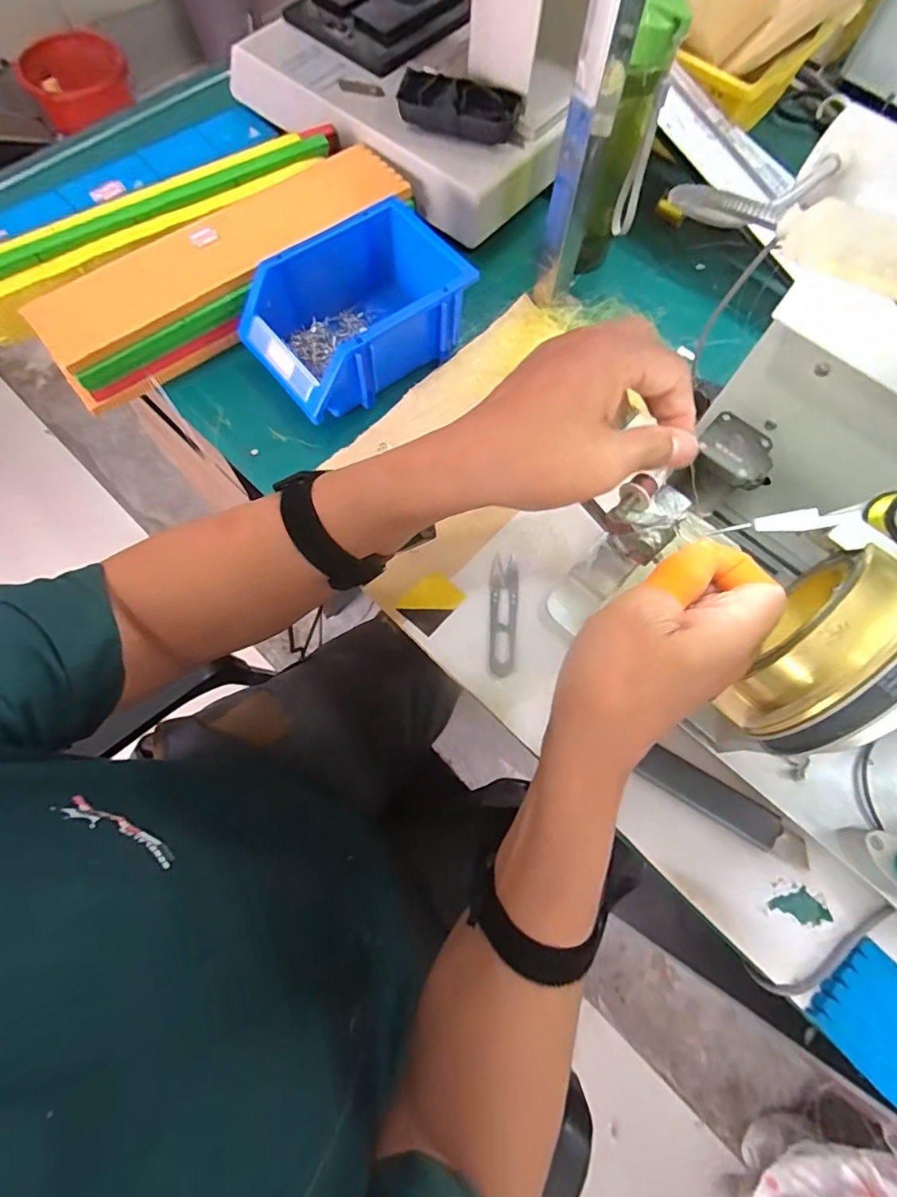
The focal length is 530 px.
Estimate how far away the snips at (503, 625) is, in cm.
42.3
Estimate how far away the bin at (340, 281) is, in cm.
47.6
